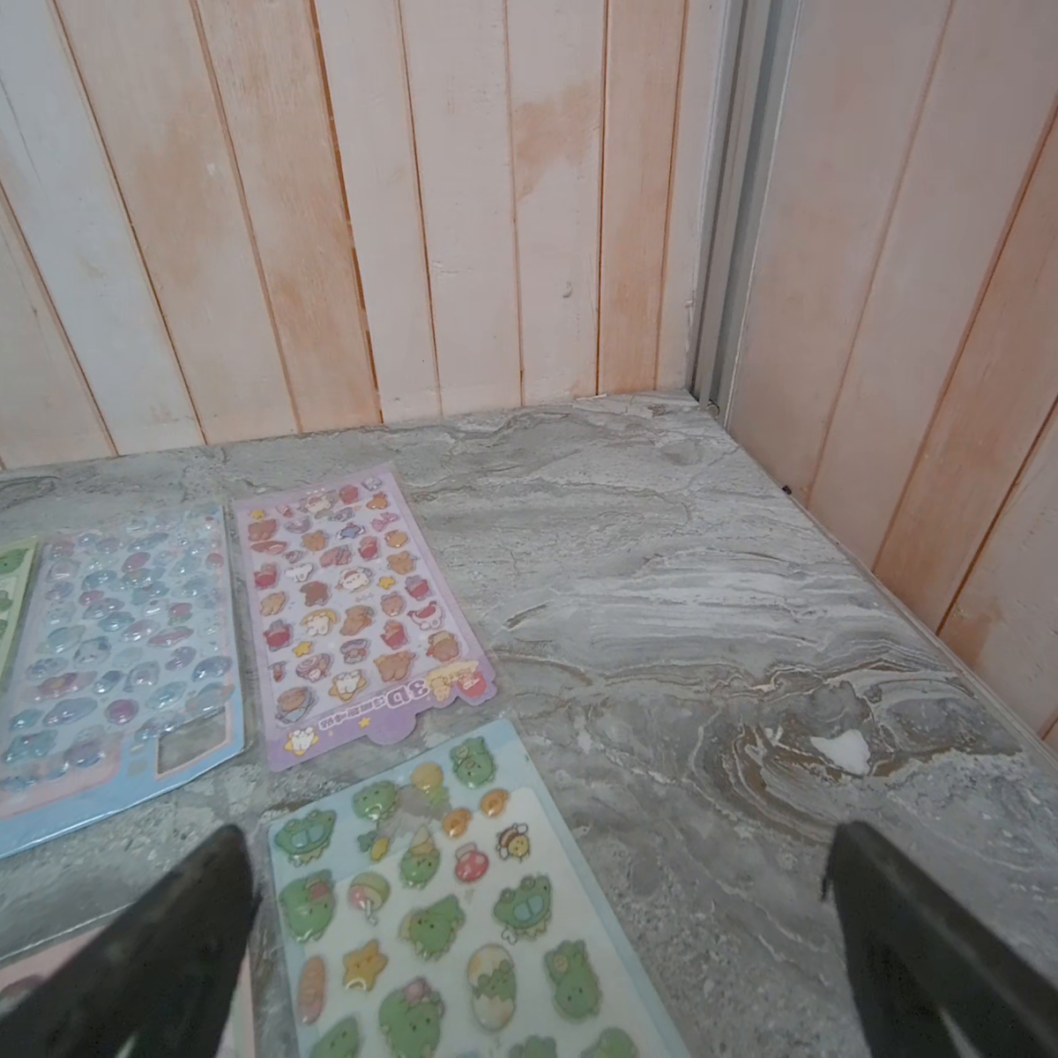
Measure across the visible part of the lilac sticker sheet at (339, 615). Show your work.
Real size ≈ 9.7 cm
Opposite edges: (253, 637), (448, 589)
Size in pixels = √((448 - 253)² + (637 - 589)²) = 201 px
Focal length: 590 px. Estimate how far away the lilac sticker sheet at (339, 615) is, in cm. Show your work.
Depth = focal length × real size / size in pixels = 590 × 9.7 / 201 = 28.5 cm
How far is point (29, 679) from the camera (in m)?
0.273
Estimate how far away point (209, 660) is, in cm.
27.7
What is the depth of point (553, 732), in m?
0.247
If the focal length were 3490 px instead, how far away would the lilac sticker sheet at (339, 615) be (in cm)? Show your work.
Depth = focal length × real size / size in pixels = 3490 × 9.7 / 201 = 168.4 cm
